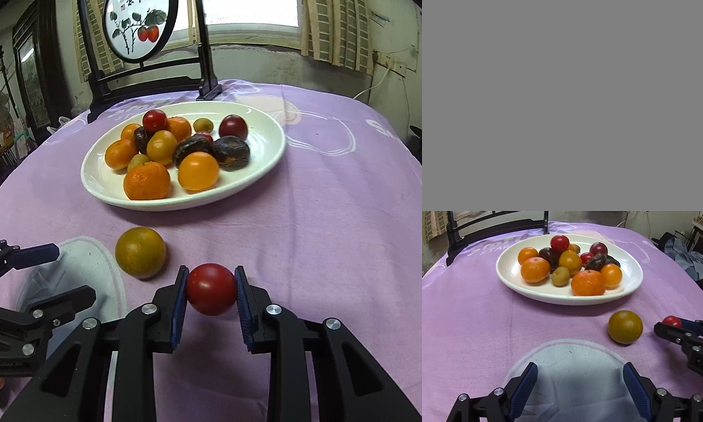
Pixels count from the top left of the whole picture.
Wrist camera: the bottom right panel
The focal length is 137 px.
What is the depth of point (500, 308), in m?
0.160
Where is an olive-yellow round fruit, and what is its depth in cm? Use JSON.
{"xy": [624, 327], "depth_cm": 13.0}
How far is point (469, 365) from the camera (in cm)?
11.1
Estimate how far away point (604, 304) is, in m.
0.187
